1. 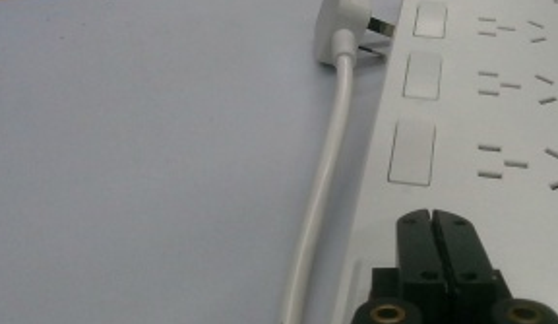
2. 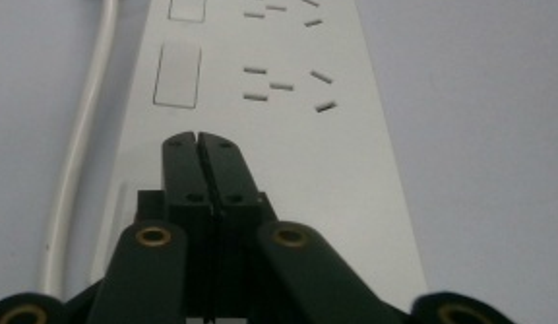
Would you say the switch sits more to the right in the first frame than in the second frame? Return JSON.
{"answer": "yes"}
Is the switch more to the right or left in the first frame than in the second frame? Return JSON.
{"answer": "right"}
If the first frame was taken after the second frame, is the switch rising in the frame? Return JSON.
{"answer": "no"}
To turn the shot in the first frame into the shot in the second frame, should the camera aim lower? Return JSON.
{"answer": "yes"}
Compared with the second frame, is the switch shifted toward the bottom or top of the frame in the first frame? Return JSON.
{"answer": "bottom"}
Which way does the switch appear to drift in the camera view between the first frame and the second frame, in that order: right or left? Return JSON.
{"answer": "left"}
